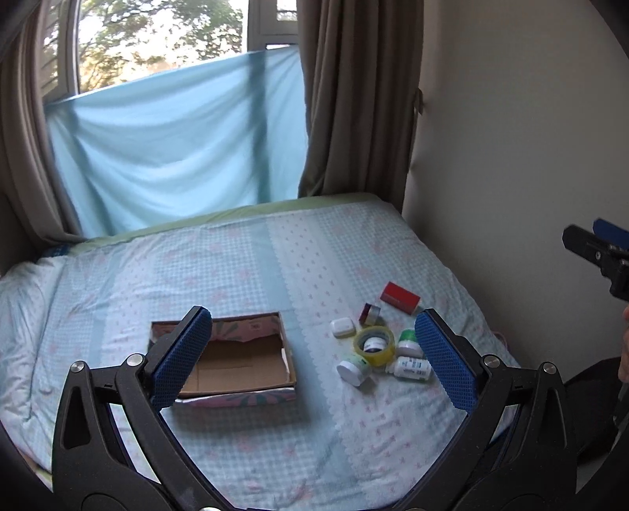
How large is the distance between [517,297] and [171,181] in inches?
58.53

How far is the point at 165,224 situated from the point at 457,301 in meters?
1.097

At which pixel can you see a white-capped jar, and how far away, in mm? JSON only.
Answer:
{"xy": [352, 370], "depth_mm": 449}

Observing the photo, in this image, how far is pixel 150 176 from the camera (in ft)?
3.019

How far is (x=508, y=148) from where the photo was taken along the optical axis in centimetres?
53.5

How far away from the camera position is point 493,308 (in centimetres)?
69.2

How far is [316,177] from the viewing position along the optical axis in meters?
1.020

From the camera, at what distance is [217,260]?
2.424 ft

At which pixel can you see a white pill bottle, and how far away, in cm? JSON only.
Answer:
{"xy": [412, 367], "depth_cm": 45.5}

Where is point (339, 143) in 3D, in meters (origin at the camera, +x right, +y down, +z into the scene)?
(0.096, -0.379, 0.887)

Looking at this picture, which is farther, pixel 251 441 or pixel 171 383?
pixel 251 441

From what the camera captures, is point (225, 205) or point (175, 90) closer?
point (175, 90)

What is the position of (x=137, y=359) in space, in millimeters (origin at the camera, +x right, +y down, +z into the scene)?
(-66, 44, 64)

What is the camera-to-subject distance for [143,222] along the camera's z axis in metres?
1.041

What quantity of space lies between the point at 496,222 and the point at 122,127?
1.525m

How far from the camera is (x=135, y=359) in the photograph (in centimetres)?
6.4

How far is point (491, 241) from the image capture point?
68.4 centimetres

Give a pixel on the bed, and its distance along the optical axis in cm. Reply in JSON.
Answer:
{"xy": [244, 267], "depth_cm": 72.2}

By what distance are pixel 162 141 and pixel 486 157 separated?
1276 mm

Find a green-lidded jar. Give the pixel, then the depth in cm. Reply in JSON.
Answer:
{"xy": [409, 342], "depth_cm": 49.1}

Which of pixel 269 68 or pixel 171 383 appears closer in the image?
pixel 171 383
